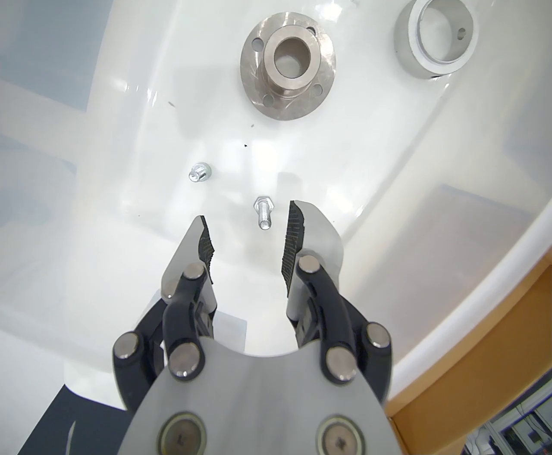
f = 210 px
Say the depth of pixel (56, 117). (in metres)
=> 0.130
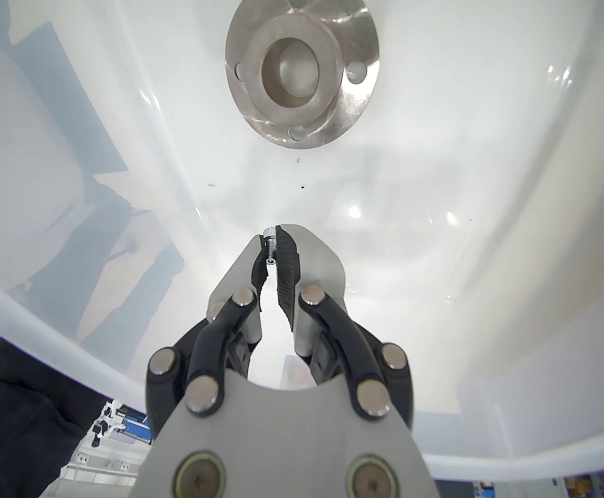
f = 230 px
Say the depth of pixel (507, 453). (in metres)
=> 0.093
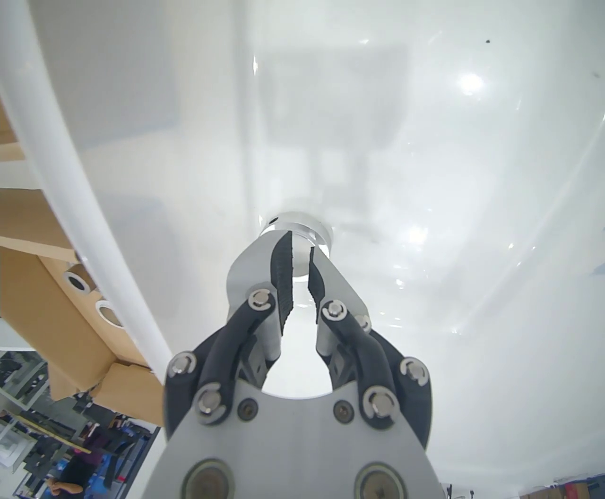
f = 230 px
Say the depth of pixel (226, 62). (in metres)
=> 0.107
